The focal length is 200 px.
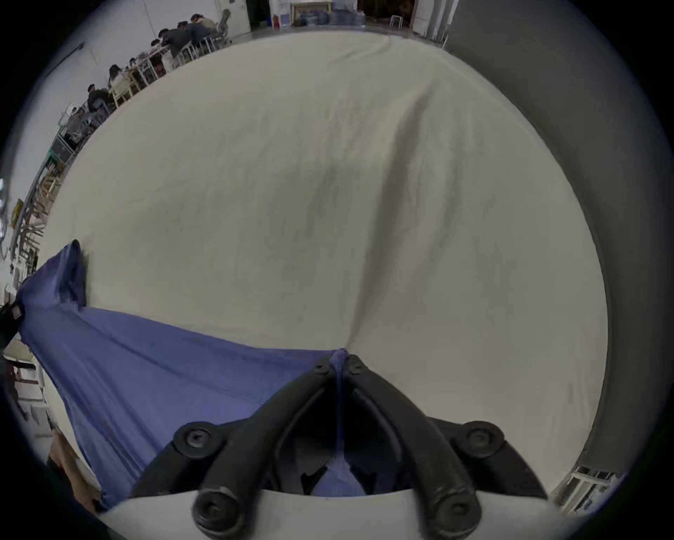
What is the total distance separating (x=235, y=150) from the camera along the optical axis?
456 millimetres

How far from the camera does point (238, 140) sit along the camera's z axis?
0.453 meters

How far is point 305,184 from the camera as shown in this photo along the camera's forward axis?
47.2 centimetres
